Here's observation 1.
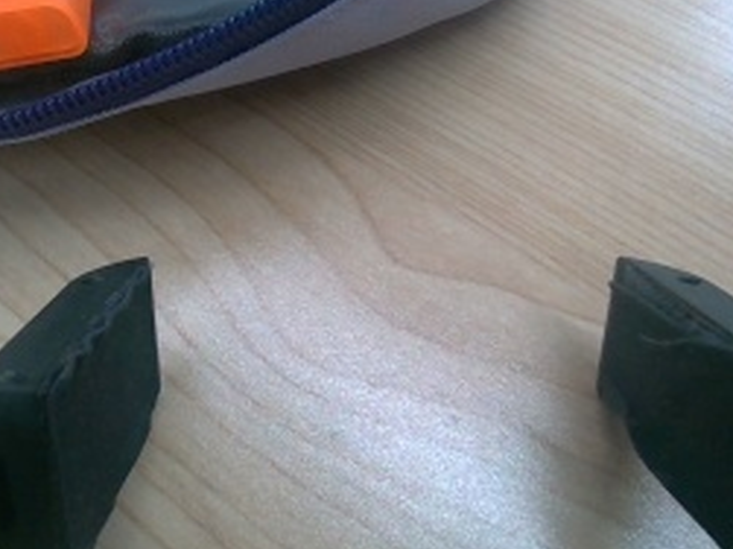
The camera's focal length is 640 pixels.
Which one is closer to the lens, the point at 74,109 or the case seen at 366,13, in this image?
the point at 74,109
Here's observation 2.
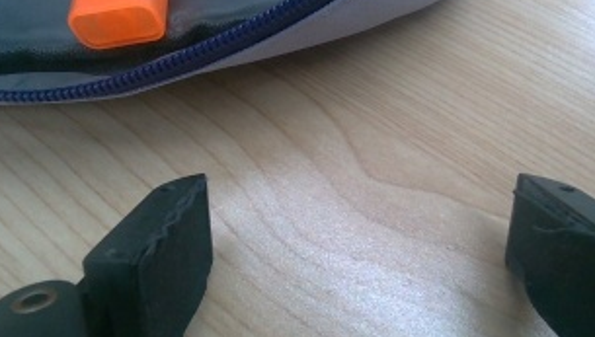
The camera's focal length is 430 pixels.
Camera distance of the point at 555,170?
~112 millimeters
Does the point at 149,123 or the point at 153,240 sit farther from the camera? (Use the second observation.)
the point at 149,123
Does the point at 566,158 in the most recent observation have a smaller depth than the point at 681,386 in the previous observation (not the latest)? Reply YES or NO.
NO
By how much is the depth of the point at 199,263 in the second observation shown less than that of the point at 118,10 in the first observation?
45 millimeters
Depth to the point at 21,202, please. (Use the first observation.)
~117 millimeters
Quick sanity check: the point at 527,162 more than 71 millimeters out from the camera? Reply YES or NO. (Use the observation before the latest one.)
YES
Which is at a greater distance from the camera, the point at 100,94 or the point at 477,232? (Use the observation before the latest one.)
the point at 477,232
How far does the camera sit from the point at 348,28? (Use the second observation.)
~123 millimeters
